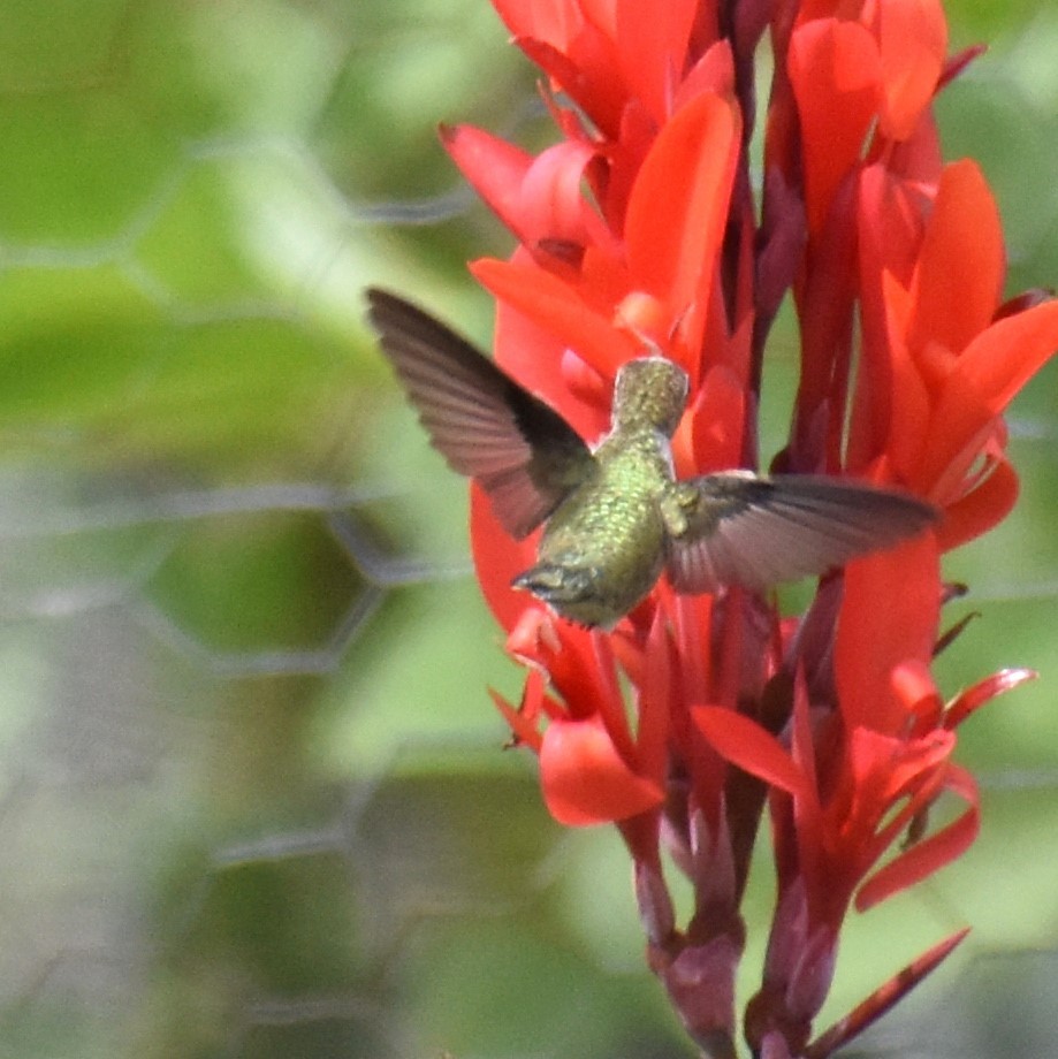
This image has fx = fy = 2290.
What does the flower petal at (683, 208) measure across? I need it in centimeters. 1.6 cm
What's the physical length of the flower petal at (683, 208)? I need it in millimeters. 46 mm
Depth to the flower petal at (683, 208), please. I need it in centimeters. 38.1 cm
